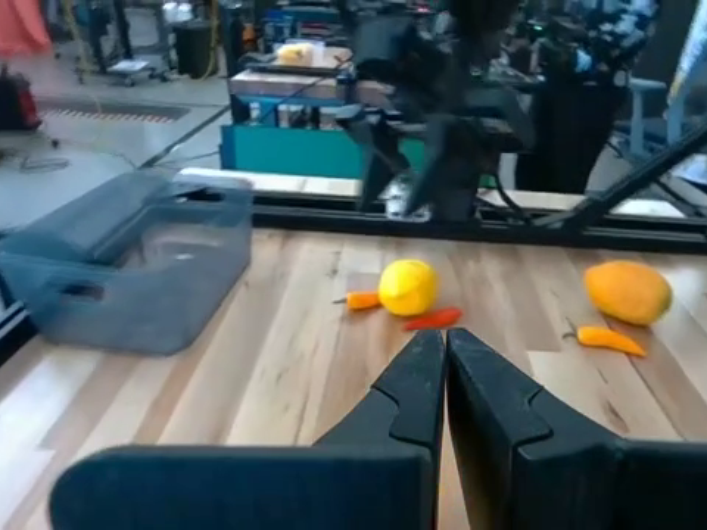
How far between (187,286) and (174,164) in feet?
10.581

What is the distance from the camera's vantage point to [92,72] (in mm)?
5226

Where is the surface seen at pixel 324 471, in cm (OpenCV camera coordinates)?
(-0.2, 1.5, 3.5)

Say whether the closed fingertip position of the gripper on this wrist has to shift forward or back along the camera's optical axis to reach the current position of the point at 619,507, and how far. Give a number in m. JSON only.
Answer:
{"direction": "back", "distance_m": 0.073}

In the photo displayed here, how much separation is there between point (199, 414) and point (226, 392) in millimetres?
25

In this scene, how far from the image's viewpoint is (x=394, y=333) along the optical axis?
0.418m

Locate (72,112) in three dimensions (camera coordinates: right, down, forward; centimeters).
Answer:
(-236.0, -129.1, 428.6)

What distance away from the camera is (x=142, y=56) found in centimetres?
542.8

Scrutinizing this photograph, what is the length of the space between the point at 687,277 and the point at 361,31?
0.439 metres

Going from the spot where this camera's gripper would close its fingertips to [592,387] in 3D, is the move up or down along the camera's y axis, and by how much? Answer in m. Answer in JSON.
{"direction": "down", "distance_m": 0.077}

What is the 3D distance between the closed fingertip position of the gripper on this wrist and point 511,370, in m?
0.029

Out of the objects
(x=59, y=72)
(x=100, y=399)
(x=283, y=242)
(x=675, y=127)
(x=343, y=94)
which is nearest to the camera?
(x=100, y=399)

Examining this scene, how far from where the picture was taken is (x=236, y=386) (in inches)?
14.31

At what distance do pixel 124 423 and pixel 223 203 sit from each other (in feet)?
0.890

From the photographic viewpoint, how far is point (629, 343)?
15.43 inches

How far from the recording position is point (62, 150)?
3.498m

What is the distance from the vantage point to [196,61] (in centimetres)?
539.5

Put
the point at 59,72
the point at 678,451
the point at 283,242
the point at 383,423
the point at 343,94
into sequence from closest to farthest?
the point at 678,451
the point at 383,423
the point at 283,242
the point at 343,94
the point at 59,72

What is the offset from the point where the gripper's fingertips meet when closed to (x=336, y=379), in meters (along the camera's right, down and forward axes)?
(-0.034, 0.068, 0.261)

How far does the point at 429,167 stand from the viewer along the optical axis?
0.351 m

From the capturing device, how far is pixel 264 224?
0.594 meters

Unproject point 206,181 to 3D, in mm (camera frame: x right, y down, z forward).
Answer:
(-164, -94, 559)

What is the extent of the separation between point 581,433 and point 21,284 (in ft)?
1.365

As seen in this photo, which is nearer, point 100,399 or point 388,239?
point 100,399

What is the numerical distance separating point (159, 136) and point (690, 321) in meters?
4.042

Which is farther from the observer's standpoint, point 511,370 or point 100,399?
point 100,399
